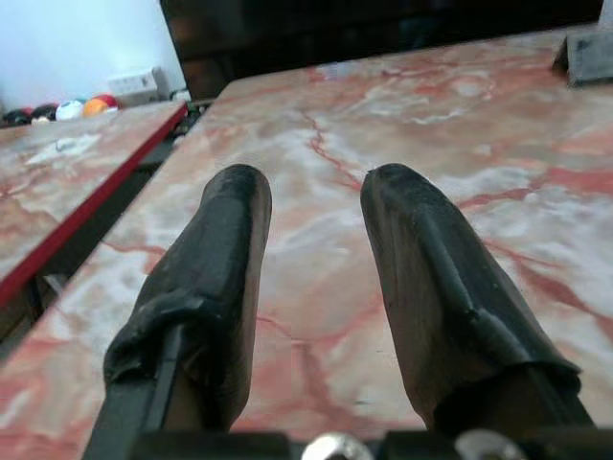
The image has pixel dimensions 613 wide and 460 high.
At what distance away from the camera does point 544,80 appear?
0.483 metres

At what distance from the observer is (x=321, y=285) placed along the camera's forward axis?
242 mm

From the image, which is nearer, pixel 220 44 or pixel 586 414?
pixel 586 414

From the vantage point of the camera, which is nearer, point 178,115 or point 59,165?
point 59,165

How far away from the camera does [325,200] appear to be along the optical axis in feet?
1.073

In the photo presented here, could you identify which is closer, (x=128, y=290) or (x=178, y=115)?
(x=128, y=290)

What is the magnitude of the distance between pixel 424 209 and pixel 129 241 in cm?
30.9

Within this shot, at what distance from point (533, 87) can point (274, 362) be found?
463 millimetres

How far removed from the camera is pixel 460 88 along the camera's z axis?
51.1 centimetres

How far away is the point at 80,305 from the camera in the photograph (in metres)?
0.269

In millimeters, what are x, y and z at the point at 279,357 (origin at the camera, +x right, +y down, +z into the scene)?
(-13, 69, 201)

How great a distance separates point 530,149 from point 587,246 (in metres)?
0.140

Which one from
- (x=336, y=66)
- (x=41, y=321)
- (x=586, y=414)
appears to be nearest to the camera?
(x=586, y=414)

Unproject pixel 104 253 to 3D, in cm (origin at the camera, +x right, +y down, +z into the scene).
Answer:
(-16.5, 2.3, 32.1)

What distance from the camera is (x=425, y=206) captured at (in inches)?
2.85

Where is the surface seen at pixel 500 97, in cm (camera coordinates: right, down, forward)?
(23.4, -15.2, 46.0)

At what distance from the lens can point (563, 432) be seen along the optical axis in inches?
2.18

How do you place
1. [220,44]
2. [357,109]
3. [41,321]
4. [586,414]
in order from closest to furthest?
[586,414] → [41,321] → [357,109] → [220,44]

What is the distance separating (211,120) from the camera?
59.5cm

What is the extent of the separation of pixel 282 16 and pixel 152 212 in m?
0.793

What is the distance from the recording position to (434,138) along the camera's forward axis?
1.299 feet

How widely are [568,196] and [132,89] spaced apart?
4.212ft

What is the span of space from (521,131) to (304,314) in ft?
0.969
